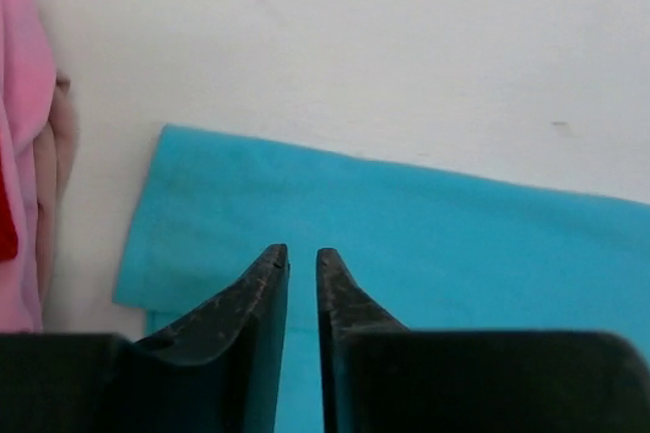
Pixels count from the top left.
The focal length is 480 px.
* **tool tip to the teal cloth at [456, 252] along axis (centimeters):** 6
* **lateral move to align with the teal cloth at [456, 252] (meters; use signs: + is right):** 0.08
